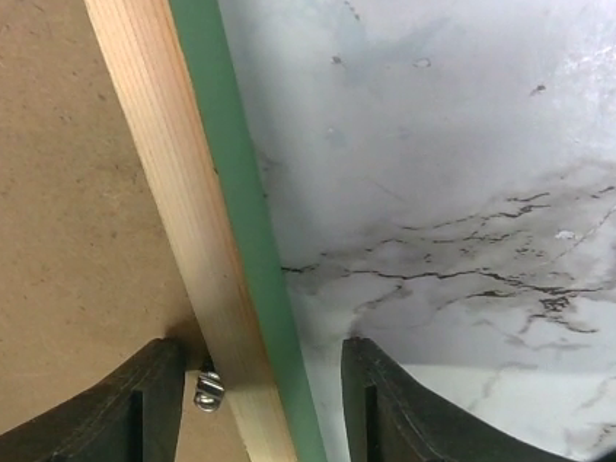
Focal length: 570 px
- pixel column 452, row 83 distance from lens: 109 mm
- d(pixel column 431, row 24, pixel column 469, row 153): 26 mm
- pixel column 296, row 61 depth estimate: 114 mm
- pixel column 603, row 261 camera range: 121 mm
